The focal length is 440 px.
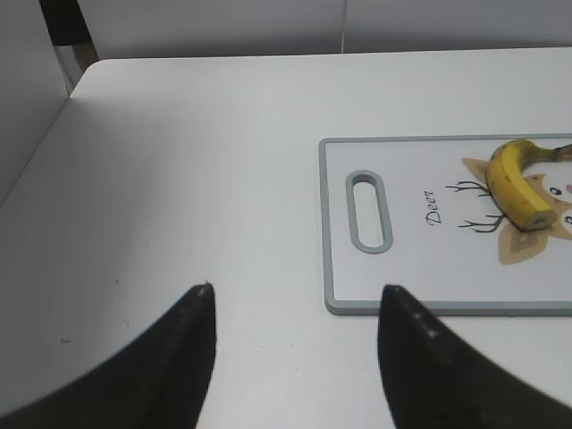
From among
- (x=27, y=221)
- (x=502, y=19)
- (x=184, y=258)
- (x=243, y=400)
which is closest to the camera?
(x=243, y=400)

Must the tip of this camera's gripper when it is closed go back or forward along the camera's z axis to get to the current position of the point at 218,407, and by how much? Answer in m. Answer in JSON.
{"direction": "forward", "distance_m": 0.213}

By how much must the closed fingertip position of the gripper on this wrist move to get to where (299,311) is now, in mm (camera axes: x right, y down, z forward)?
(8, 64, 263)

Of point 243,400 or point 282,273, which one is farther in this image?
point 282,273

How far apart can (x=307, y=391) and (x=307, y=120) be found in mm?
341

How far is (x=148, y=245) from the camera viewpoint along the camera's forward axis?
0.442 metres

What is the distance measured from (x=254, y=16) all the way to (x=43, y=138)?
34.9 cm

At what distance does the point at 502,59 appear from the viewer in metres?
0.642

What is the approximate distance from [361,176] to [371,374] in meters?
0.216

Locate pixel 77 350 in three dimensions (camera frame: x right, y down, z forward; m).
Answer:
(-0.176, 0.126, 0.370)

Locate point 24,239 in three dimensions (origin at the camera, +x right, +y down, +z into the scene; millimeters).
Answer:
(-271, 40, 456)

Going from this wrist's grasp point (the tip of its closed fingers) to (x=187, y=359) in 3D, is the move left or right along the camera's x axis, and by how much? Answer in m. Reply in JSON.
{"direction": "left", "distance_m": 0.023}

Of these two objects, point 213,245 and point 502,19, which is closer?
point 213,245

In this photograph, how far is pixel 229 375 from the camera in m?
0.349

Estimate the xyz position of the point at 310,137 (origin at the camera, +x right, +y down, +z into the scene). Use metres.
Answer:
(0.028, -0.079, 0.544)

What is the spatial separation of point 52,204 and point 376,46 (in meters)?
0.522

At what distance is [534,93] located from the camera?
0.581 metres

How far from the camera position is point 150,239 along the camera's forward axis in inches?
17.58

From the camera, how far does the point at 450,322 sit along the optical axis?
37.2 centimetres

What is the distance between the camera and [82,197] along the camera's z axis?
0.494m

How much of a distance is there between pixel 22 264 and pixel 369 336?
0.338m

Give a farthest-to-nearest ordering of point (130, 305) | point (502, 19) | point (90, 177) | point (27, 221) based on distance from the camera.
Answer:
point (502, 19) > point (90, 177) > point (27, 221) > point (130, 305)

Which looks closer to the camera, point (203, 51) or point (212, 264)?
point (212, 264)

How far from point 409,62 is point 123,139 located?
16.48 inches

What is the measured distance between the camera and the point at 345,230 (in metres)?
0.436

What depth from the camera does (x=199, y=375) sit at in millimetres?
104

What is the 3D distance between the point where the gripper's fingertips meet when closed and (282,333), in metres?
0.262
